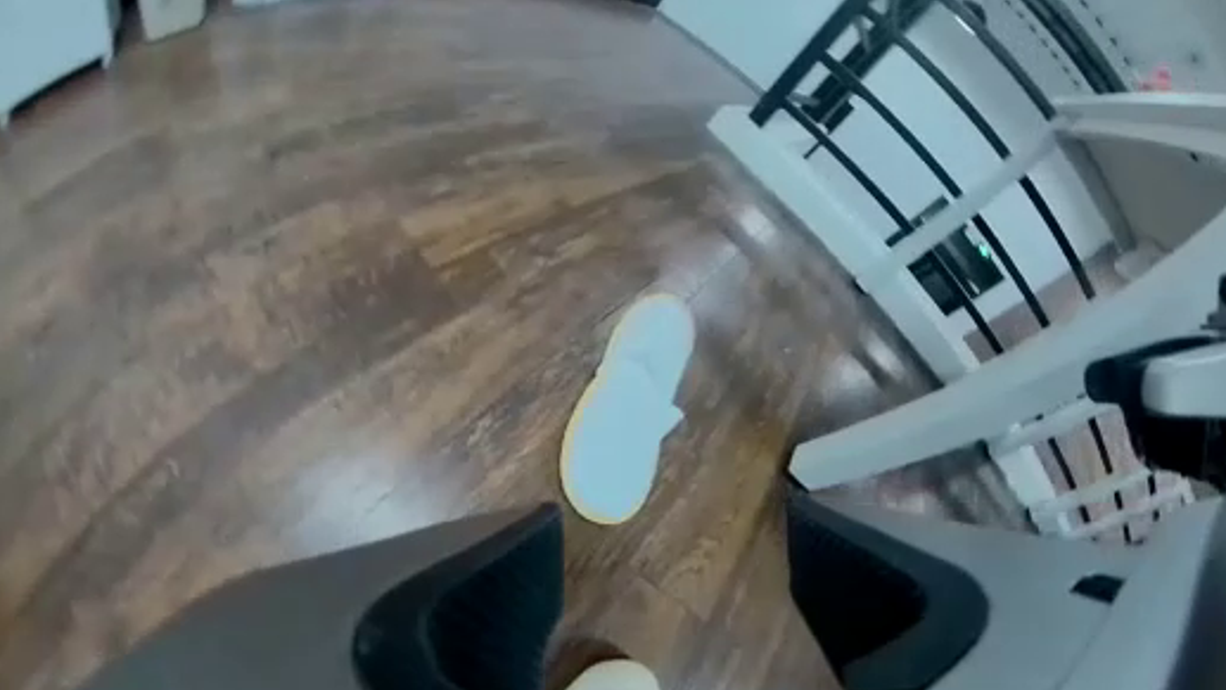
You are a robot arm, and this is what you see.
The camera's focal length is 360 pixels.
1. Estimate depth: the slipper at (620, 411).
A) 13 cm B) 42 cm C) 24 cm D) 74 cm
B
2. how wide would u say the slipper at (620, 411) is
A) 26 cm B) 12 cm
B
